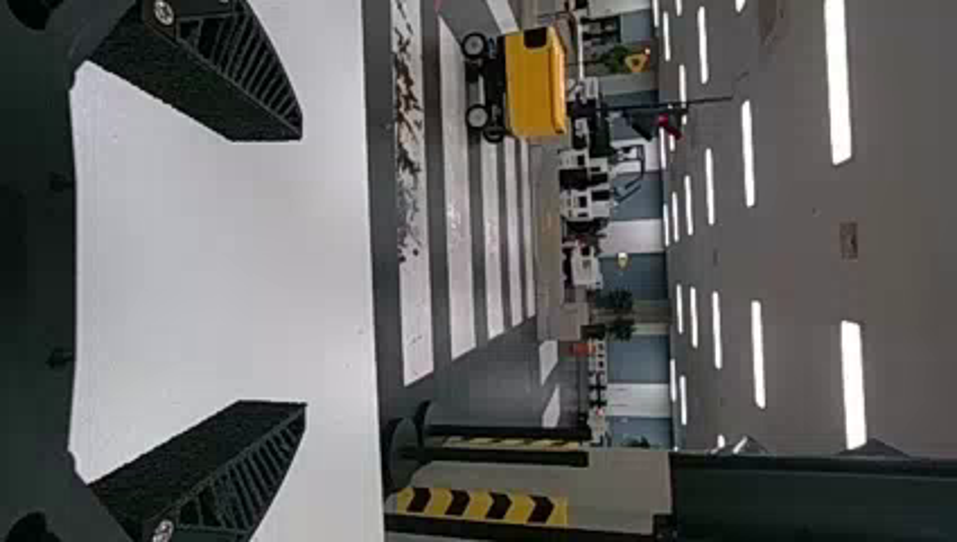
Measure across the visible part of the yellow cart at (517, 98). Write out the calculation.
Physical span ≈ 71.2 cm
Endpoints: (512, 35), (520, 136)
Apparent span = √((520 - 512)² + (136 - 35)²) = 101 px
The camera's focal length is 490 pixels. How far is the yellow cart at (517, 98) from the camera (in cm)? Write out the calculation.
Depth = focal length · physical span / apparent span = 490 · 71.2 / 101 = 345.4 cm
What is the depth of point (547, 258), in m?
7.07
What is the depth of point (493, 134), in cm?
387.5
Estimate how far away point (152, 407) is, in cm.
30.5
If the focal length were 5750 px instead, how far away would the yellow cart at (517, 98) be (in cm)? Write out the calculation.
Depth = focal length · physical span / apparent span = 5750 · 71.2 / 101 = 4053.5 cm
